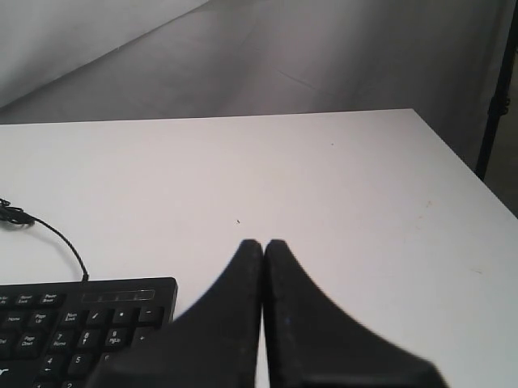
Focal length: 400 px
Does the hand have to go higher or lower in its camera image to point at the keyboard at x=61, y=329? down
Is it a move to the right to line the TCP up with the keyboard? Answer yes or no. no
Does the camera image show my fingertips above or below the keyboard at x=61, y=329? above
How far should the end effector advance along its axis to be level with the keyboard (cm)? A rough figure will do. 14
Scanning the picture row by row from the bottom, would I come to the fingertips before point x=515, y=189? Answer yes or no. yes
